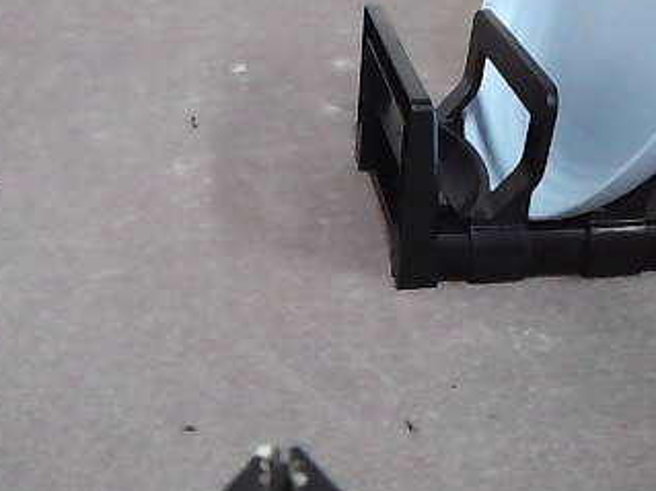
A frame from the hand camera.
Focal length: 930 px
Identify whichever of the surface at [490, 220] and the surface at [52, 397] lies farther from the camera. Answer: surface at [490, 220]
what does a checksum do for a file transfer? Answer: It lets the receiver check whether the data was corrupted or changed along the way.
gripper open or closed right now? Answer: It looks closed or very nearly so, with the two fingertips together at the bottom of the frame.
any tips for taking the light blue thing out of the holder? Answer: Grip it gently by its rim and lift it straight up so it doesn't catch on the black dividers.
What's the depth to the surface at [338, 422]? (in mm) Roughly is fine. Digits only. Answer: 302
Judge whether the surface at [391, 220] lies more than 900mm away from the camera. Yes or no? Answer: No
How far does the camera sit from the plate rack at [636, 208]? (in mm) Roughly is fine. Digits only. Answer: 381
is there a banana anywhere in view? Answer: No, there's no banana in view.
